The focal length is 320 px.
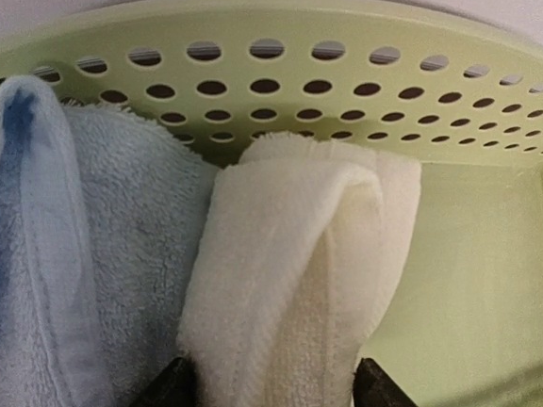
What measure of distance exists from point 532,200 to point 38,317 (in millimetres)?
220

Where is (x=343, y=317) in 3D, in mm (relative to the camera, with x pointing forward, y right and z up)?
(73, 18, -28)

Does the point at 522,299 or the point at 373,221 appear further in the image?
the point at 522,299

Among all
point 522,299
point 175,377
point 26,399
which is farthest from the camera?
point 522,299

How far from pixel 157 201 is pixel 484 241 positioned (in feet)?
0.48

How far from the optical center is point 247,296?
0.238ft

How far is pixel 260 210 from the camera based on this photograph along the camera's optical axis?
3.05 inches

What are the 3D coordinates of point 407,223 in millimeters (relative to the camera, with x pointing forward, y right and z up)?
(81, 37, -5)

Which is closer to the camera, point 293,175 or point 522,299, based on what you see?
point 293,175

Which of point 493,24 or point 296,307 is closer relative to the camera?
point 296,307

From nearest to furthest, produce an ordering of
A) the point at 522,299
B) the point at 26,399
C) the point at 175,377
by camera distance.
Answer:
the point at 26,399
the point at 175,377
the point at 522,299

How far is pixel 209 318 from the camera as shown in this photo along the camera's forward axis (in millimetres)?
75

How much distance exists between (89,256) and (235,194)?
4.0cm

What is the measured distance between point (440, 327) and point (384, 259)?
0.08 meters

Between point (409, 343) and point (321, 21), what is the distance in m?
0.13

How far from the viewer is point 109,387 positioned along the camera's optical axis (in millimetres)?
65

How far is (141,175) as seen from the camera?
8.2 centimetres

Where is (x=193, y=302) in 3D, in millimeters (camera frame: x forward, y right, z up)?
(81, -21, -27)

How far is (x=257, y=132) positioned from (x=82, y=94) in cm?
6.0

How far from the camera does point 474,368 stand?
0.393 feet

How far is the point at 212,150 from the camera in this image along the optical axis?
0.12 metres

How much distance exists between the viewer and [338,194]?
74mm

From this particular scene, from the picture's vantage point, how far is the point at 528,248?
133 millimetres
